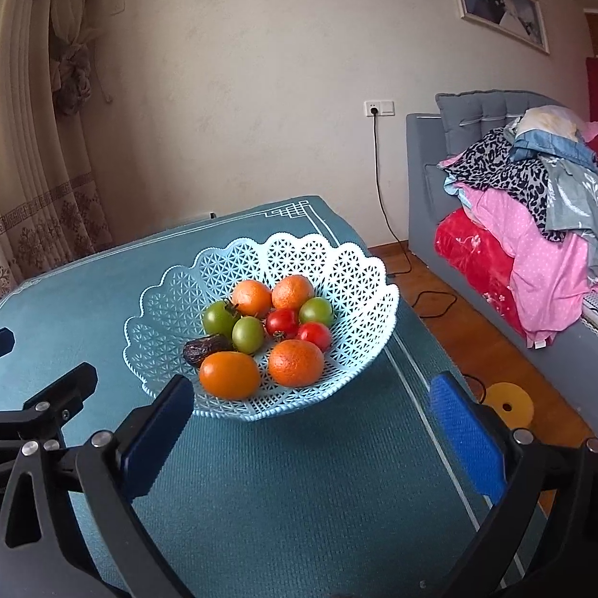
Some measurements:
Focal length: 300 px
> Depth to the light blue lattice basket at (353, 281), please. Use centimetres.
27.0 cm
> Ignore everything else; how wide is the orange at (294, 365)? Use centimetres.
3.9 cm
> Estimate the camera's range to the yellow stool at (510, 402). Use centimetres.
74.9 cm
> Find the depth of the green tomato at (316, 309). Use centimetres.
25.1 cm
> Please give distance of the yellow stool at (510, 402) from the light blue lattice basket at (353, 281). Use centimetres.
85.8 cm
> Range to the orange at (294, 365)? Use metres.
0.193 m
